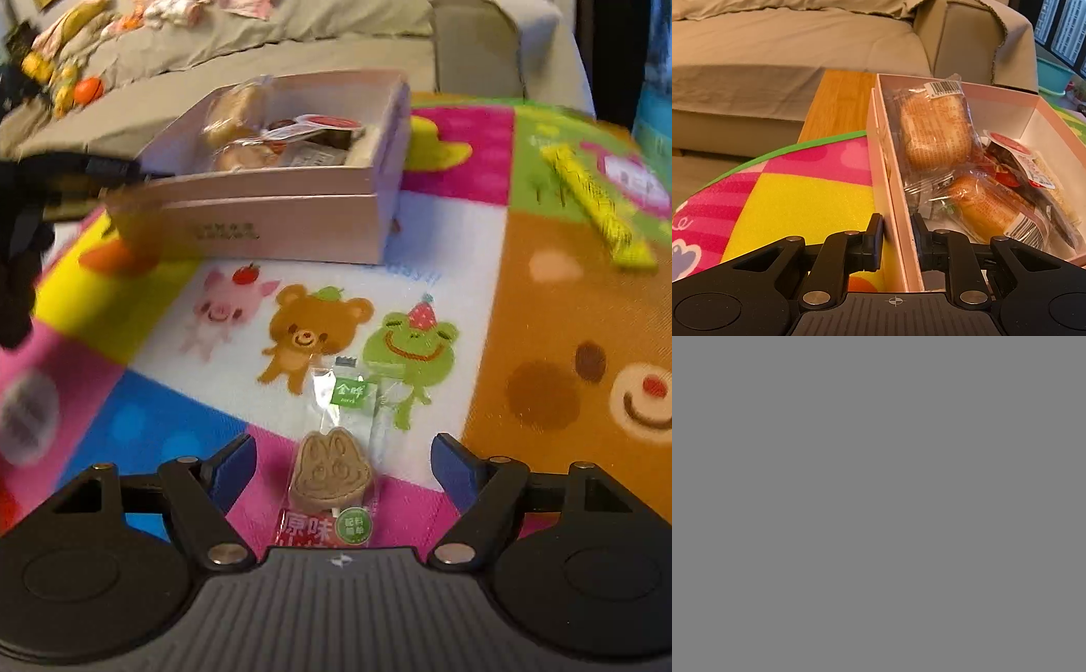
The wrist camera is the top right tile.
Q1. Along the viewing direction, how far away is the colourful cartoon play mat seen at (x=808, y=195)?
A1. Close to 21.0 cm.

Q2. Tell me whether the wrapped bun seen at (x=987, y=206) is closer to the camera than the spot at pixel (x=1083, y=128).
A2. yes

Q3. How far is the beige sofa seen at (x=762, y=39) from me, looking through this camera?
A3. Close to 69.6 cm.

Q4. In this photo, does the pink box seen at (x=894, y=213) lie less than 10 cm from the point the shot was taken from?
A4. no

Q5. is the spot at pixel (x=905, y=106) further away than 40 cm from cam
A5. no

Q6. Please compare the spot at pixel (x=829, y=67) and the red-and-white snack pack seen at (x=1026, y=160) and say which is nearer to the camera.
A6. The red-and-white snack pack seen at (x=1026, y=160) is in front.

